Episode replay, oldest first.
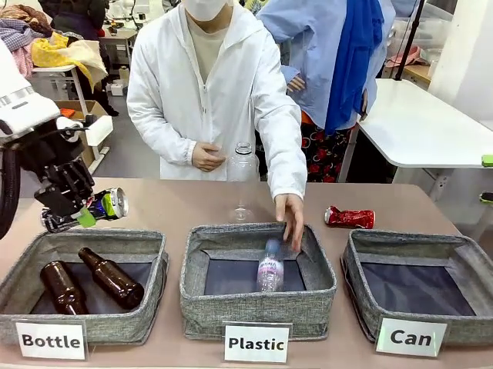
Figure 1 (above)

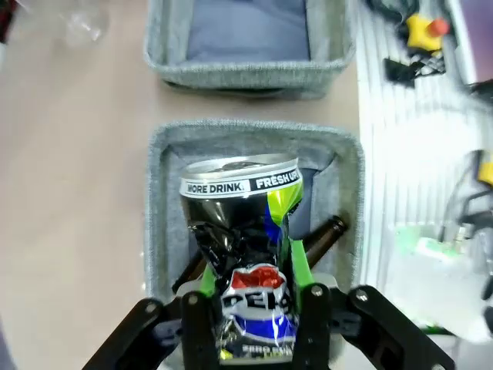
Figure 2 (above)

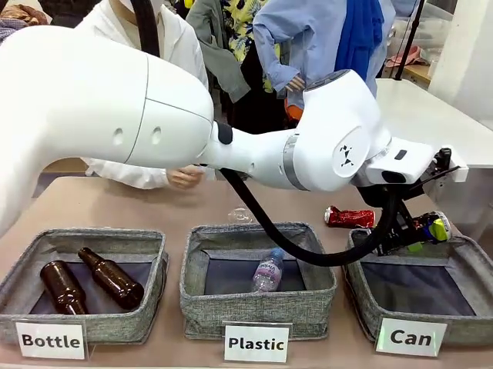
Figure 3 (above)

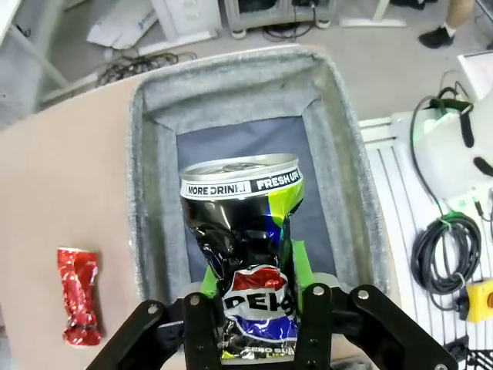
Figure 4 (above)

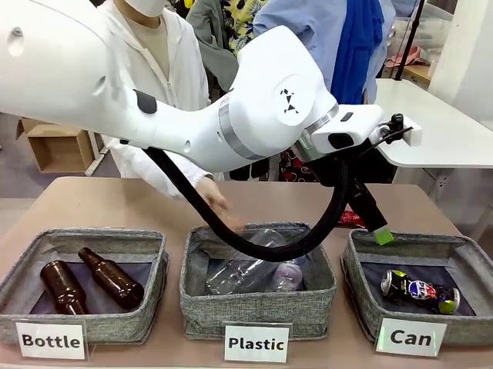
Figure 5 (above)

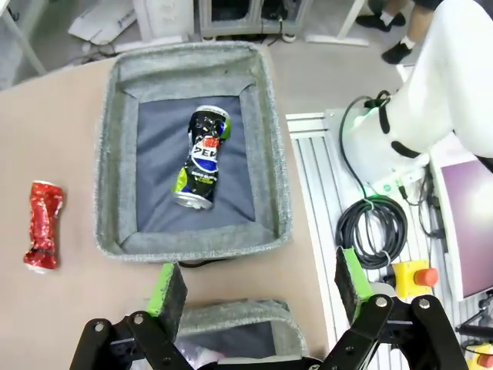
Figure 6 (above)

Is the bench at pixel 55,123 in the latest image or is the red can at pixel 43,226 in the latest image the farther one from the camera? bench
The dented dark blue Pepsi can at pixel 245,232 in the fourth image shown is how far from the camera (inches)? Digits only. 4.2
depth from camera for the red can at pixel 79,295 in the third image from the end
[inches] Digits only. 10.5
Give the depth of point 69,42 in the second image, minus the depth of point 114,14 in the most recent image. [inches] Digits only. -44.7
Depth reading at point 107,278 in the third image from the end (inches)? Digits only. 12.1
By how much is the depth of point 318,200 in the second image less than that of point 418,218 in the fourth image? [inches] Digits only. 3.4
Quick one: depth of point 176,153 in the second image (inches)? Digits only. 12.9
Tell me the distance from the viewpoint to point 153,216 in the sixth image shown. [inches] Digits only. 14.2
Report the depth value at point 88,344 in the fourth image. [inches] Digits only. 9.9
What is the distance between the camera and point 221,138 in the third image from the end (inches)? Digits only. 13.2
